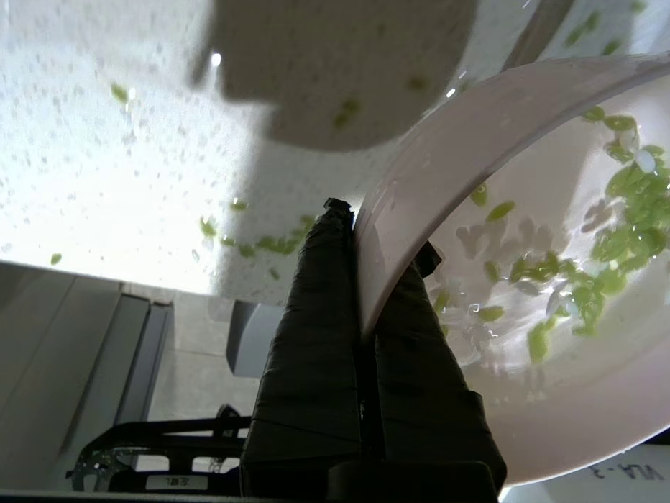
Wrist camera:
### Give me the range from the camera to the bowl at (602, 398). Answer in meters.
~0.173m

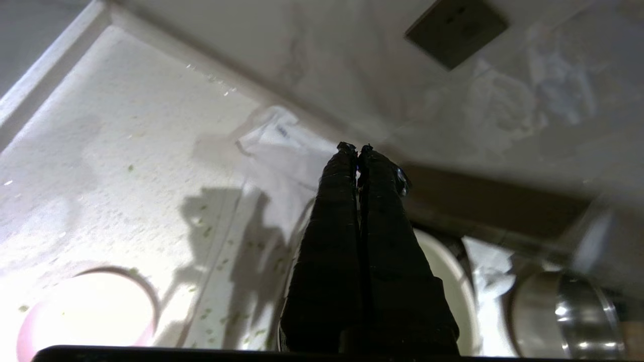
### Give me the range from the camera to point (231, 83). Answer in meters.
~0.568m

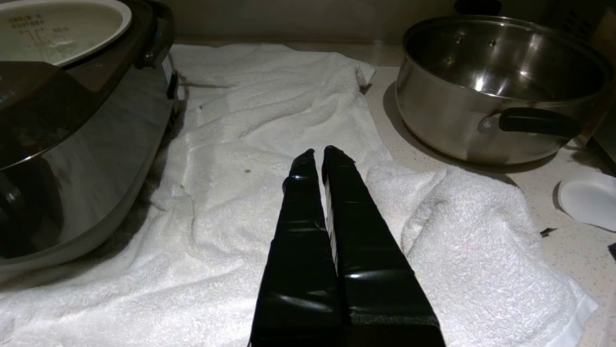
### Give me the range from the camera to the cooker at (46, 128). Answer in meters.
~0.232m

